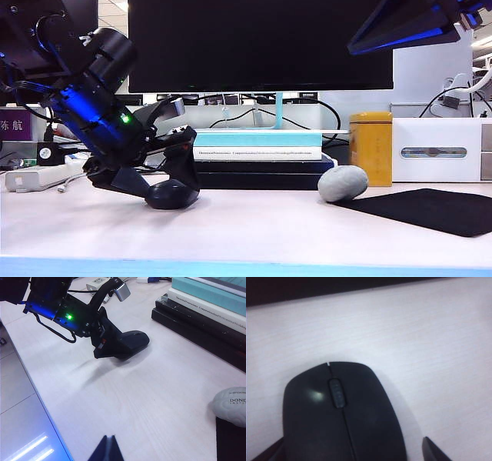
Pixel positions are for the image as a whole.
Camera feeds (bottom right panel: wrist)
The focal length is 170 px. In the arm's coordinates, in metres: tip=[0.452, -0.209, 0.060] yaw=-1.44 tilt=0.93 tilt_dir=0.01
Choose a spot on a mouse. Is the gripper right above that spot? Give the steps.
Mouse: at (342, 419)
Where the gripper would land: (355, 439)
Error right in the picture ≈ -0.008 m
Error up in the picture ≈ 0.009 m
Picture right, in the arm's axes = (cos(yaw), sin(yaw)) = (cos(-1.44), sin(-1.44)) = (0.130, -0.991)
Picture up, in the arm's axes = (-sin(yaw), cos(yaw)) = (0.991, 0.130)
Move = error right × picture right + error up × picture up = -0.008 × (0.130, -0.991) + 0.009 × (0.991, 0.130) = (0.008, 0.009) m
Target = tip + move = (0.452, -0.209) + (0.008, 0.009) = (0.460, -0.200) m
Distance to move = √(0.008² + 0.009²) = 0.012 m
Lined up (within 0.02 m)? 0.012 < 0.02, so yes
